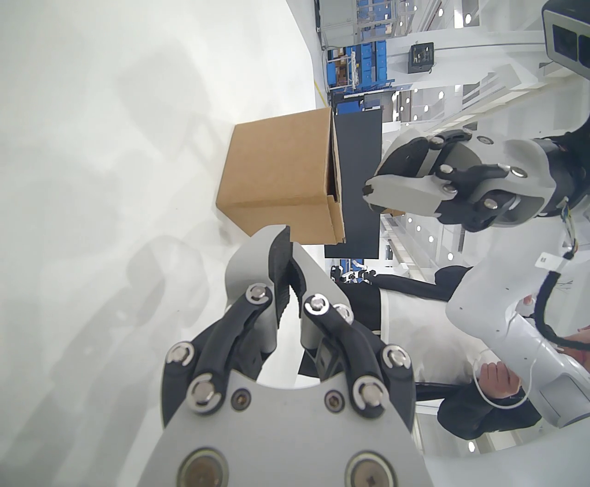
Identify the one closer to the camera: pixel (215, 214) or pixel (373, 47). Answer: pixel (215, 214)
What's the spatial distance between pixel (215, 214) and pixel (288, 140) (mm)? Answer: approx. 76 mm
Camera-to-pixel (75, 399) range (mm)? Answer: approx. 75 mm
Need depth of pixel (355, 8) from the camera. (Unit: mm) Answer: approx. 4227 mm
